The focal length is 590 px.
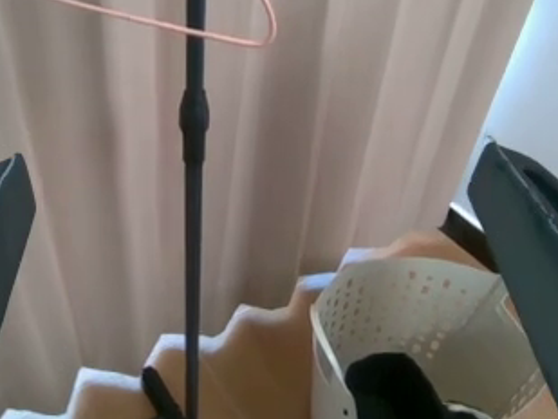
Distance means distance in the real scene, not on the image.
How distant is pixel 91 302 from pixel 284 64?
58.1 cm

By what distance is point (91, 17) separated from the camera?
2.412 ft

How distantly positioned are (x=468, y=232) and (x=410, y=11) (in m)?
0.769

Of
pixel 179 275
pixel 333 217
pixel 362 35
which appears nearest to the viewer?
pixel 362 35

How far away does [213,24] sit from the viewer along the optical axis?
2.834 feet

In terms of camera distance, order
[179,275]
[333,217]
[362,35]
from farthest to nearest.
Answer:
1. [333,217]
2. [179,275]
3. [362,35]

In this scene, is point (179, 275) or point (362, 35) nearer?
point (362, 35)

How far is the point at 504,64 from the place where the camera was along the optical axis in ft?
4.598

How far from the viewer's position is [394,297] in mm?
1293

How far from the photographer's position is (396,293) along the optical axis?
128.7 centimetres

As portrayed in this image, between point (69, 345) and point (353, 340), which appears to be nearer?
point (69, 345)

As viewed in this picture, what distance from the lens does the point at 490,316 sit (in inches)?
47.79

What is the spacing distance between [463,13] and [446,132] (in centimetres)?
34.1

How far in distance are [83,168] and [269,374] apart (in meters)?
0.708

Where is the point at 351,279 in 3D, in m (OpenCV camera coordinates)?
(0.142, 0.141, 1.223)

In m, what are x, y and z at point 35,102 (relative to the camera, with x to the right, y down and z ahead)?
(-0.345, -0.152, 0.796)

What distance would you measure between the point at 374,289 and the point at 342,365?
0.217m

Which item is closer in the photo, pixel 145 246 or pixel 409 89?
pixel 145 246

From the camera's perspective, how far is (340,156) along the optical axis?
127.4cm

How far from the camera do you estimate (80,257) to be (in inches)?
40.57

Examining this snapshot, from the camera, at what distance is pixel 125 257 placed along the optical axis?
1039 millimetres

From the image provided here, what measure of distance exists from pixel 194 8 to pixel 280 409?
973mm

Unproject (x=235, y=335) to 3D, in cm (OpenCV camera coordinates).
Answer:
(-10.9, 30.6, 143.8)
